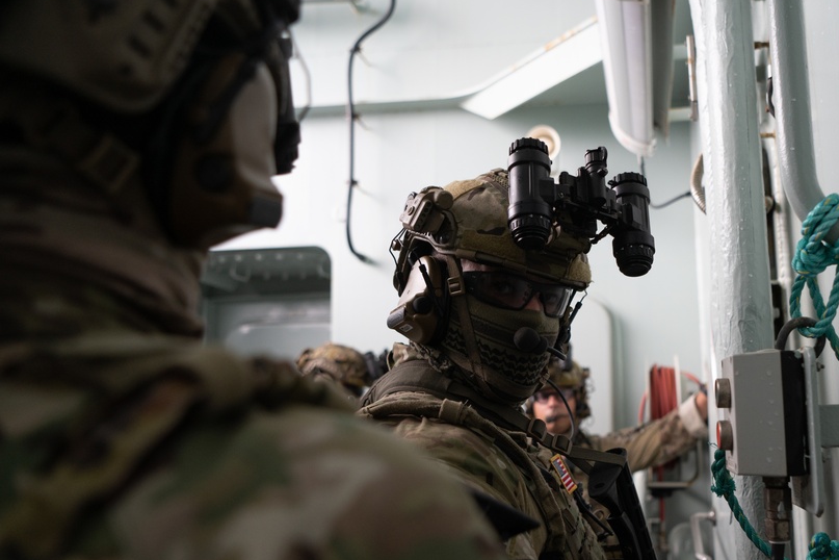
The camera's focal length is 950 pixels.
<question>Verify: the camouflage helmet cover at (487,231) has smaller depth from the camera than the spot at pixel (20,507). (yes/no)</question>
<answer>no</answer>
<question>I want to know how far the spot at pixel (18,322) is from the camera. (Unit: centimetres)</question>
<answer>60.2 cm</answer>
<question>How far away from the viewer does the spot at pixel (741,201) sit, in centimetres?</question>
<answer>119.1 cm</answer>
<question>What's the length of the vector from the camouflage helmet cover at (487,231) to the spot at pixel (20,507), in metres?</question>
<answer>0.800 m</answer>
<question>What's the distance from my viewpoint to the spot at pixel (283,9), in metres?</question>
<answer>0.720 m</answer>
